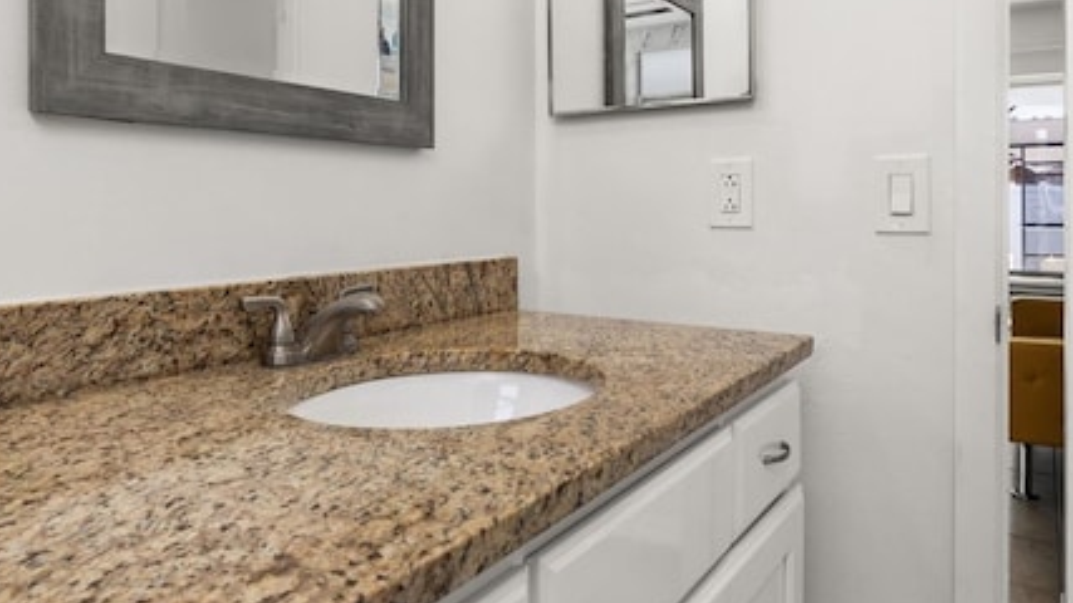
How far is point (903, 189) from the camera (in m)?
1.266
